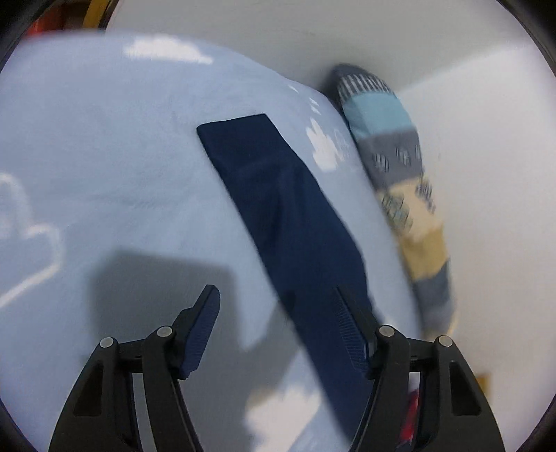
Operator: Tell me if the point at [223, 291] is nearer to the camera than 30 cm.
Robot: Yes.
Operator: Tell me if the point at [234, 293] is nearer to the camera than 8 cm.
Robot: No.
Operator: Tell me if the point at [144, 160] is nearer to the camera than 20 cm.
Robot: Yes.
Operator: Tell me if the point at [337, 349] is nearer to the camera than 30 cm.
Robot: Yes.
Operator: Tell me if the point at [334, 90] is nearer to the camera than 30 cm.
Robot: No.
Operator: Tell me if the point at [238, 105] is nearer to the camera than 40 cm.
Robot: Yes.
